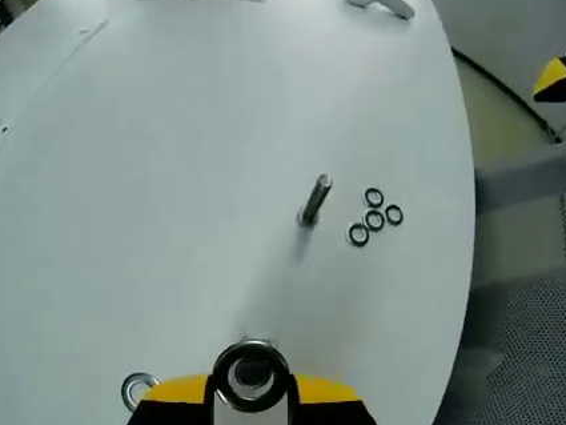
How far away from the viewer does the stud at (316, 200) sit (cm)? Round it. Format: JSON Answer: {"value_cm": 18}
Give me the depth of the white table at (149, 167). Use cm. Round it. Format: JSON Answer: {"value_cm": 22}
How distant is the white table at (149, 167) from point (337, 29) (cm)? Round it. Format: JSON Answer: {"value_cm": 32}
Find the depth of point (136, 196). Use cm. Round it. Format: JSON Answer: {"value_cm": 21}
